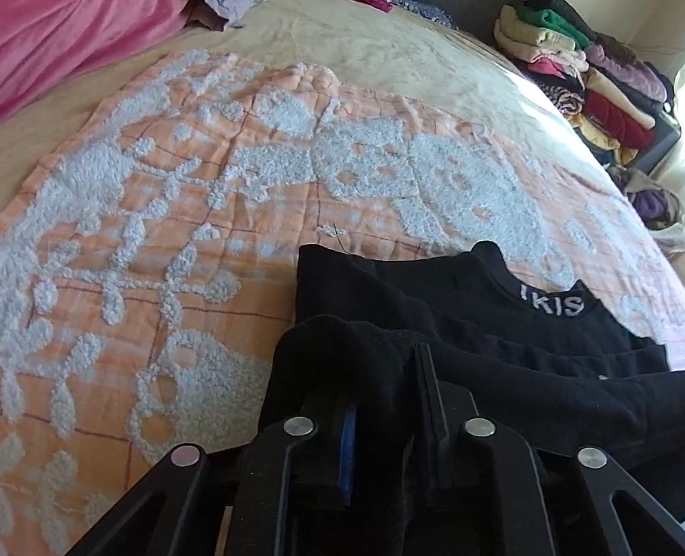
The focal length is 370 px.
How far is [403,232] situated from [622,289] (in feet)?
1.096

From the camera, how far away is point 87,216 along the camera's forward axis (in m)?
0.196

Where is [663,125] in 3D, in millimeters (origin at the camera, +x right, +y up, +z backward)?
(1636, 799, -1233)

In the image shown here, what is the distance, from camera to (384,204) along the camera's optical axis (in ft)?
0.998

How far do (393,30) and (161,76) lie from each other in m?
0.773

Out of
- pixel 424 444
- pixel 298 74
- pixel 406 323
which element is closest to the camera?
pixel 424 444

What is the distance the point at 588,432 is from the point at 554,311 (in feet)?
0.456

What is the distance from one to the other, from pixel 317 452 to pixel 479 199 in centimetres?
34.9

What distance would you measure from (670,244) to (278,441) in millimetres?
1761

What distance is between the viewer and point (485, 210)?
0.362 metres

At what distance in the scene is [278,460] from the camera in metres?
0.067

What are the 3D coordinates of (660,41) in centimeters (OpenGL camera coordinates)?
(197.2, 153.2, -128.6)

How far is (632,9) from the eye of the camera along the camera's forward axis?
1358mm

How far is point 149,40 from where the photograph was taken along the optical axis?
376 millimetres

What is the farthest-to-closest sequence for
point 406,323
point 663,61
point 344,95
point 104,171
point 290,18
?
point 663,61
point 290,18
point 344,95
point 104,171
point 406,323

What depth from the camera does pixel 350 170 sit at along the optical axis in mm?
321

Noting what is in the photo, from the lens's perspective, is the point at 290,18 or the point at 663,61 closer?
the point at 290,18

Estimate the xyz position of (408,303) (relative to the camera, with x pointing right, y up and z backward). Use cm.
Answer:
(3.7, -1.4, -20.4)

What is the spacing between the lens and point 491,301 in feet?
0.814

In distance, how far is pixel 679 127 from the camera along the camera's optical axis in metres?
1.199

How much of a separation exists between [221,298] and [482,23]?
1993 millimetres

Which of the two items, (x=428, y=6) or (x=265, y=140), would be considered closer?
(x=265, y=140)

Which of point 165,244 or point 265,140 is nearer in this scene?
point 165,244
